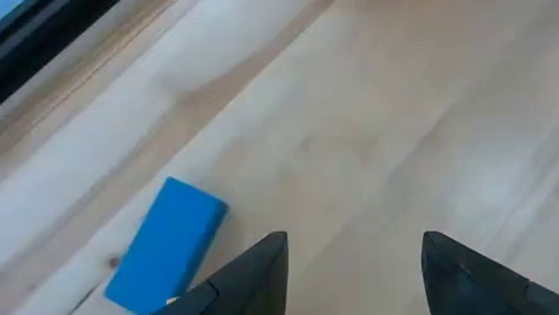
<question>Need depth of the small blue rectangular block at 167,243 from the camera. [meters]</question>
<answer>Roughly 0.181 m.</answer>
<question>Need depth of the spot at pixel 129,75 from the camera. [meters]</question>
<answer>Roughly 0.229 m.</answer>
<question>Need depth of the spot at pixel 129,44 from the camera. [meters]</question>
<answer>Roughly 0.235 m.</answer>
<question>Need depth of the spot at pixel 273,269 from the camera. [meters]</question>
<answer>Roughly 0.083 m.</answer>
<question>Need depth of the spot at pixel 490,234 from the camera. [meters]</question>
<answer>Roughly 0.174 m.</answer>
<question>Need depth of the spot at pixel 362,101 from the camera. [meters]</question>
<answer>Roughly 0.204 m.</answer>
